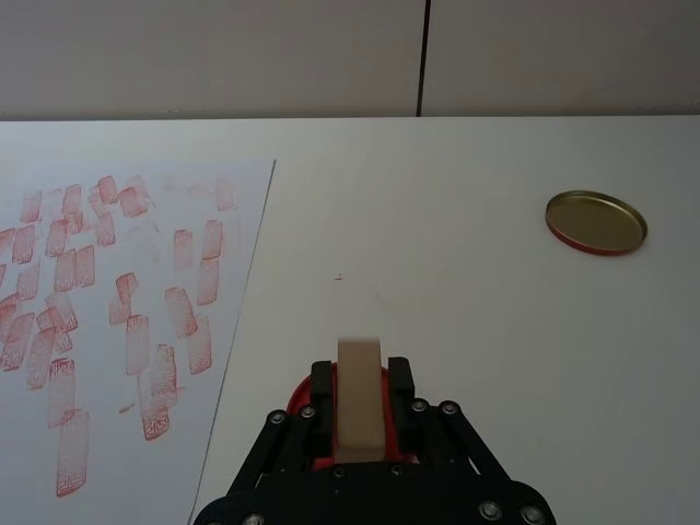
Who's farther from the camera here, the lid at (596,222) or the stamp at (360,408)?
lid
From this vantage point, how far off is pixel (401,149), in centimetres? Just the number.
37.0
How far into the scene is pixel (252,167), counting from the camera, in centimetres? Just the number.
36.0
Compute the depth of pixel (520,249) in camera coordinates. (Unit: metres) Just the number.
0.295
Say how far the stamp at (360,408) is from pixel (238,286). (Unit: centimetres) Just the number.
15.0
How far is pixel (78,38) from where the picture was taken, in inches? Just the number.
15.1
